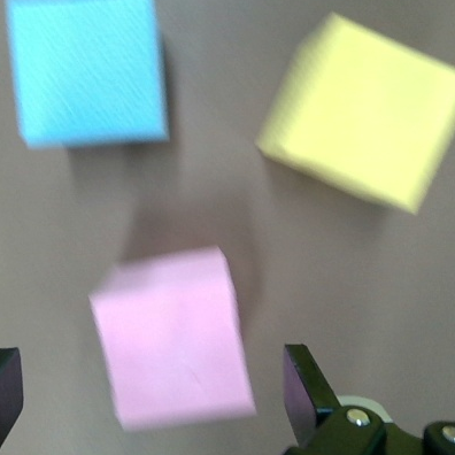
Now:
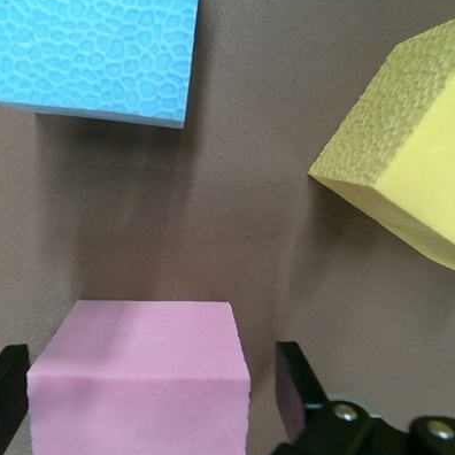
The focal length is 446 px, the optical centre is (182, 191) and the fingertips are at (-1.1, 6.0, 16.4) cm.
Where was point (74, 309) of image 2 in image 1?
[114, 270]
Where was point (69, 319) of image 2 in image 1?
[112, 275]
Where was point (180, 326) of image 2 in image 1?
[186, 264]
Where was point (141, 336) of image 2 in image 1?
[162, 274]
